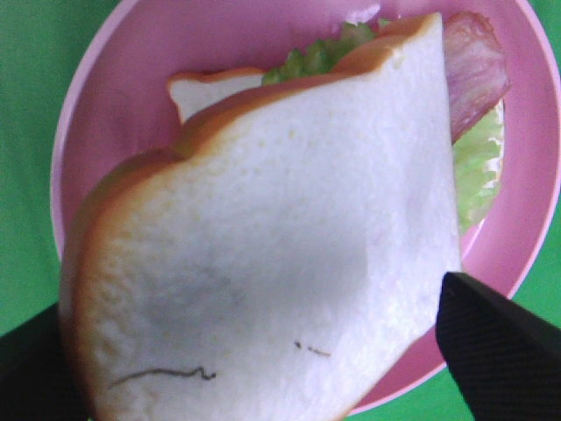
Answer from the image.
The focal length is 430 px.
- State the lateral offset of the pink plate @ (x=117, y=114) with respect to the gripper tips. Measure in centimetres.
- 5.6 cm to the left.
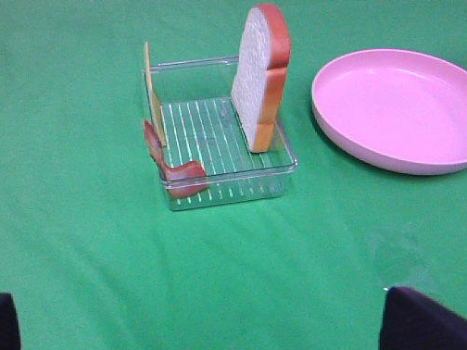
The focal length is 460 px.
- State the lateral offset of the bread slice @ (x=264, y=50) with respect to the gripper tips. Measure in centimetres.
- 6.7 cm to the right.
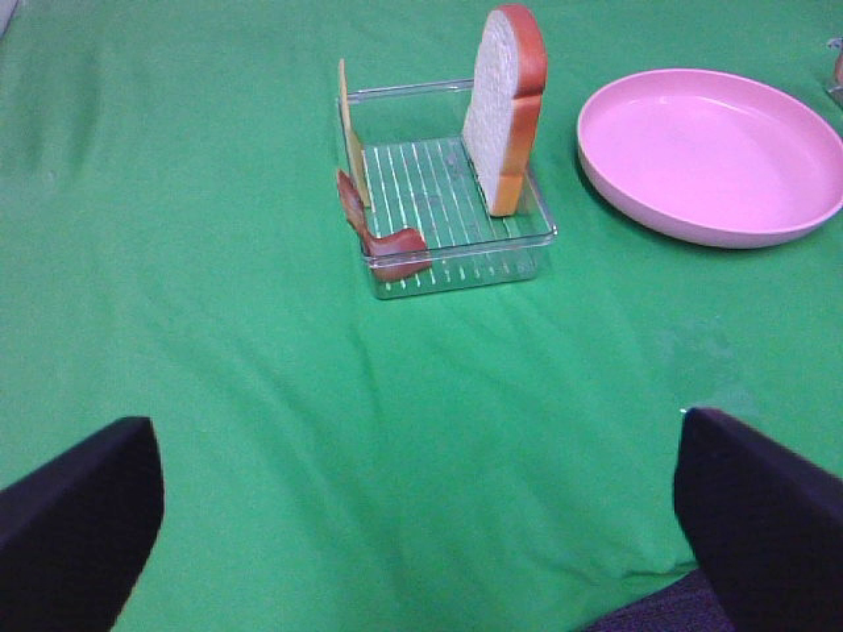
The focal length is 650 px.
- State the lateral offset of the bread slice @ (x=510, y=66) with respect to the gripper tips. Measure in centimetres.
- 6.7 cm to the right.
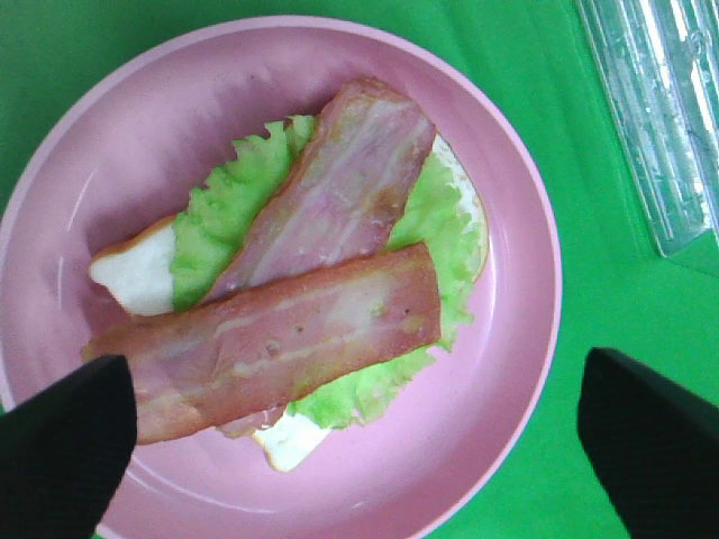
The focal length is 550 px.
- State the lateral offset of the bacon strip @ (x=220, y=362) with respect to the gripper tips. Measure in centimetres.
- 4.7 cm to the left.
